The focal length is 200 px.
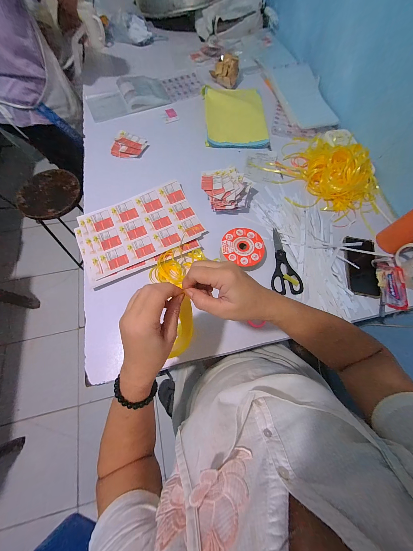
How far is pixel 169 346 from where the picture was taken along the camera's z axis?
0.25m

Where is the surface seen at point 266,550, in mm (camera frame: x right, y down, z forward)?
(46, 213, 153)

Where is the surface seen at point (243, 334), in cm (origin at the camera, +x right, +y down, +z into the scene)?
(8.5, 13.5, 45.1)

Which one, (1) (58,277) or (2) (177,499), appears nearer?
(2) (177,499)

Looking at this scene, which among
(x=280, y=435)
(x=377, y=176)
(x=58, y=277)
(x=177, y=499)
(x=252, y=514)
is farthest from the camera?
(x=58, y=277)

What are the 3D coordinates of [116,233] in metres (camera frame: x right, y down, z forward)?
(-0.253, -0.118, 0.554)

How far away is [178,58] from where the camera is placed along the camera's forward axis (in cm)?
87.8

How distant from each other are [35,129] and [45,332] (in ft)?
3.57

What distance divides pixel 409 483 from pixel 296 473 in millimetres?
90

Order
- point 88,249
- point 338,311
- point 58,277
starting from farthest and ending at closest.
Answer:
1. point 58,277
2. point 88,249
3. point 338,311

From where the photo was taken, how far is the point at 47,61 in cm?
69.6

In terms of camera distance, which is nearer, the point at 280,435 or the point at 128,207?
the point at 280,435

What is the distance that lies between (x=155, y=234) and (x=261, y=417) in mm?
475

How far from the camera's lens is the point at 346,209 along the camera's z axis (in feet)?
1.95

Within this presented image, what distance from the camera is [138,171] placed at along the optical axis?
24.85 inches

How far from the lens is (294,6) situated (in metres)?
0.81

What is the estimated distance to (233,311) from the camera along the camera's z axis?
24.5 centimetres

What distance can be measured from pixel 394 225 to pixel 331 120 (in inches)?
18.12

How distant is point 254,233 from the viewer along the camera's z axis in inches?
20.26

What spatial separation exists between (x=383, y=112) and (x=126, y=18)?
1.13m

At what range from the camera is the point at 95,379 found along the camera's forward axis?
0.43 m

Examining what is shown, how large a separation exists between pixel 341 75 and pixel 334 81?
3.0 cm

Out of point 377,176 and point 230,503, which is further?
point 377,176
